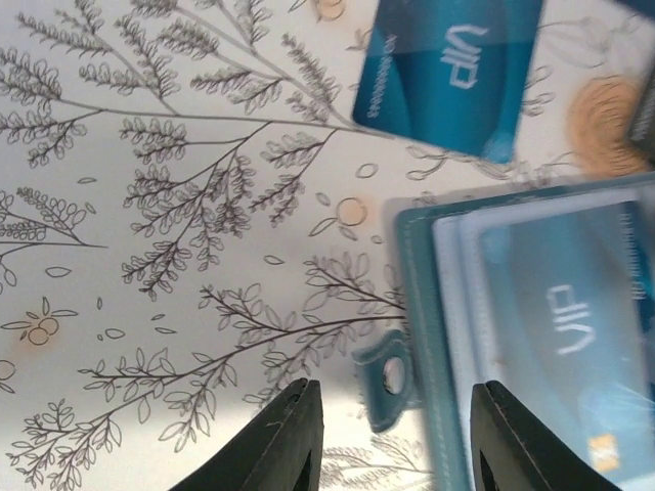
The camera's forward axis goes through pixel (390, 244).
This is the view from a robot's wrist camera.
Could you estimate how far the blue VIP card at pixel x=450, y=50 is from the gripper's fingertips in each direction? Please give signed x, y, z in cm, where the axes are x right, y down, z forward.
(1.8, -9.7, 4.8)

